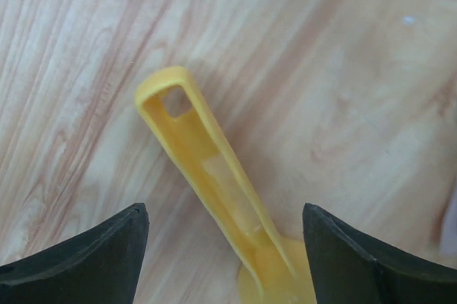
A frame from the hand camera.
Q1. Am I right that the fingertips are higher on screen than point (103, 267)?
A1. Yes.

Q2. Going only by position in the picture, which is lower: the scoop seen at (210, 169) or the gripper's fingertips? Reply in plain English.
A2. The gripper's fingertips are lower in the picture.

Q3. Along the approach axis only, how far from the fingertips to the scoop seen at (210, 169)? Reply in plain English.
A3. Only counting the approach direction, the scoop seen at (210, 169) is forward of the fingertip plane by 2.1 cm.

